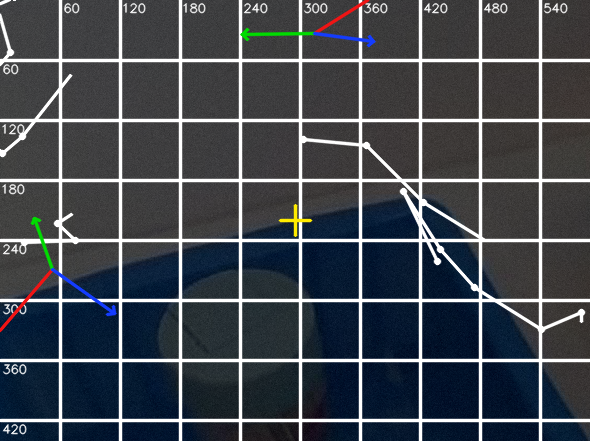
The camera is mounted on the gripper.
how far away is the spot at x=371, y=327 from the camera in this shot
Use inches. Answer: That's 13.1 inches.
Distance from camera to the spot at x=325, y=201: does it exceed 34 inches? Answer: no
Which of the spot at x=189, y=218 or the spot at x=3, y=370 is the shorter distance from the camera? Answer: The spot at x=3, y=370, I think.
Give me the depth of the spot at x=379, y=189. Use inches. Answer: It's about 17.3 inches away.
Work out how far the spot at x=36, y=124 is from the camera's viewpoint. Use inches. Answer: Roughly 14.9 inches.
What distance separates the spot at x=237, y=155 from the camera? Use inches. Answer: It's 16.3 inches away.
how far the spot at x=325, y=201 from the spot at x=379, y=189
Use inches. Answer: I get 1.2 inches.
